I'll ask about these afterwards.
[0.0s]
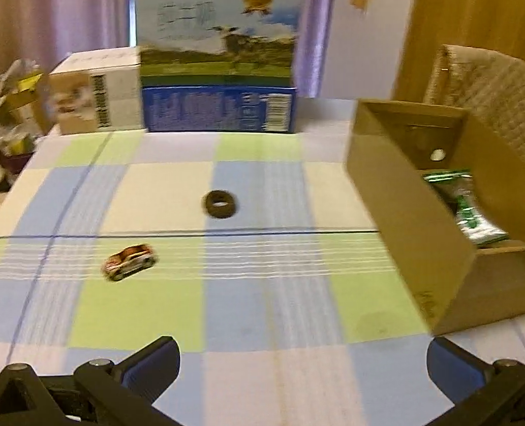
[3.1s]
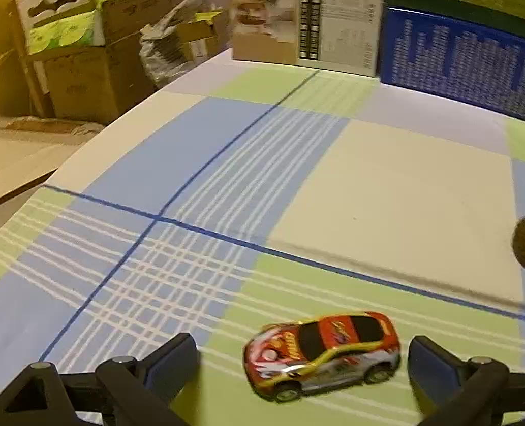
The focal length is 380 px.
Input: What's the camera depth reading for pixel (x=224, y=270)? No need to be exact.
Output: 0.19 m.
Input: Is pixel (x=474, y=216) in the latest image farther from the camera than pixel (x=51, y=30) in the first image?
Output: No.
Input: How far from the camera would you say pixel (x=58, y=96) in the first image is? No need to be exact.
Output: 0.62 m.
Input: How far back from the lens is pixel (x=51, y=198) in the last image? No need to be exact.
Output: 0.26 m.
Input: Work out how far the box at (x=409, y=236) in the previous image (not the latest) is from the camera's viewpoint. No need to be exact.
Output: 0.41 m.
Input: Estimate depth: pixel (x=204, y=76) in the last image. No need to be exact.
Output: 0.42 m.
